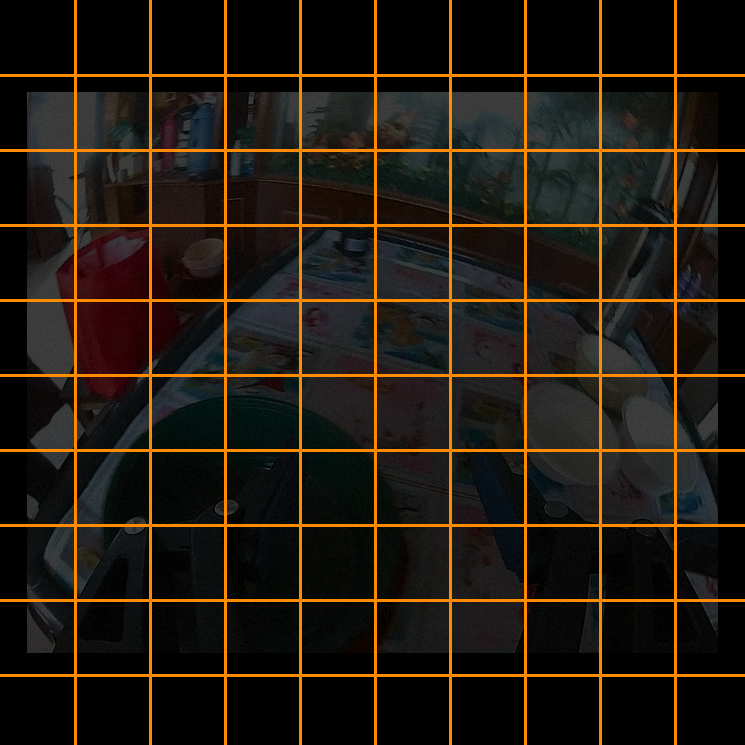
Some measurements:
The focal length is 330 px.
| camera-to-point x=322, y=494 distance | 234 mm. |
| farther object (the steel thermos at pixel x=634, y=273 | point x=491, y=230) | Point x=491, y=230. |
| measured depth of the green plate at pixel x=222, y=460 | 217 mm. |
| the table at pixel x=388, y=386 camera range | 357 mm. |
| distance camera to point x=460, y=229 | 1219 mm. |
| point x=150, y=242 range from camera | 513 mm. |
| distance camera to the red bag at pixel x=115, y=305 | 464 mm. |
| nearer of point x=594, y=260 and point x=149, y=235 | Point x=149, y=235. |
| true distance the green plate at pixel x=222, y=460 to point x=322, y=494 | 78 mm. |
